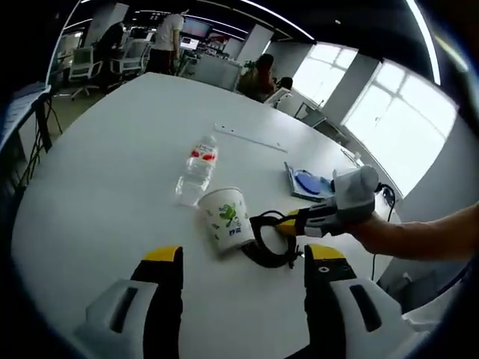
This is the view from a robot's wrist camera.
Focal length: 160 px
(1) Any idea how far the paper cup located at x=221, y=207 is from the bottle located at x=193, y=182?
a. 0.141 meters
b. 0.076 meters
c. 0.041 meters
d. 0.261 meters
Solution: b. 0.076 meters
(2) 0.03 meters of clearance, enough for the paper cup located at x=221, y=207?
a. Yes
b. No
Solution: b. No
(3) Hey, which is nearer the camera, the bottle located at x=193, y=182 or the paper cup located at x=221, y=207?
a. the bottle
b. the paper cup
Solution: b. the paper cup
